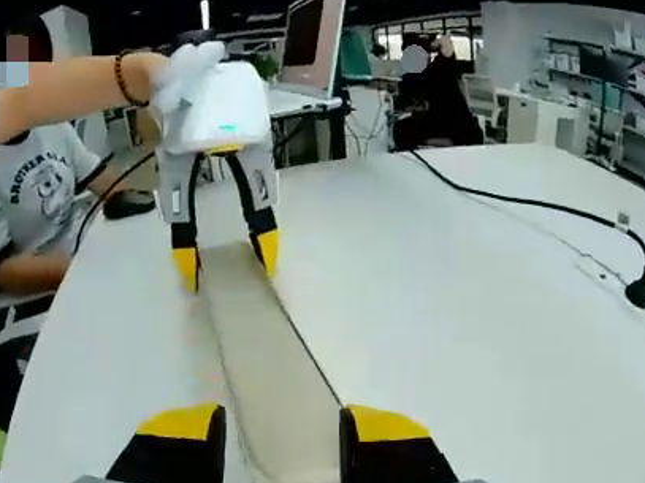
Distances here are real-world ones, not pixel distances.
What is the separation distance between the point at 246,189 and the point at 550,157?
0.816m

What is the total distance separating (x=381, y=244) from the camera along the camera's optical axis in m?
0.356

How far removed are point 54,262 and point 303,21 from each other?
28.64 inches

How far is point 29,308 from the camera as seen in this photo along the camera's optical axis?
44.4 centimetres

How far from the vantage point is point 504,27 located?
13.449 feet

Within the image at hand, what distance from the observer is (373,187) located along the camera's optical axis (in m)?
0.505

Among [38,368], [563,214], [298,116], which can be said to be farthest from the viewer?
[298,116]

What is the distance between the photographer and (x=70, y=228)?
596 mm

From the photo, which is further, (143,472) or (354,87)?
(354,87)

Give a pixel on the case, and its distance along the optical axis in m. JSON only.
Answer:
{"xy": [265, 353], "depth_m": 0.194}

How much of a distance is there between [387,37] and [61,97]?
5.862 meters

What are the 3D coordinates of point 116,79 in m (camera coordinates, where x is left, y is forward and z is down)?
(0.189, 0.245, -0.158)

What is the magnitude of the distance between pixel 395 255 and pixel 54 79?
0.399 metres

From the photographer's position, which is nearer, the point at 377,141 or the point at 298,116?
the point at 298,116

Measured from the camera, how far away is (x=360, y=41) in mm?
1547

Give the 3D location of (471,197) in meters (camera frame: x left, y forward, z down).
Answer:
(-0.226, 0.466, -0.068)

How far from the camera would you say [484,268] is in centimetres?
30.9

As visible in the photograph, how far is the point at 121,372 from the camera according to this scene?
0.668 ft

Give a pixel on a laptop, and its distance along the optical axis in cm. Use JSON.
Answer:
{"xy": [317, 37], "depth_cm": 56.0}

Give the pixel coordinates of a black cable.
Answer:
(639,293)
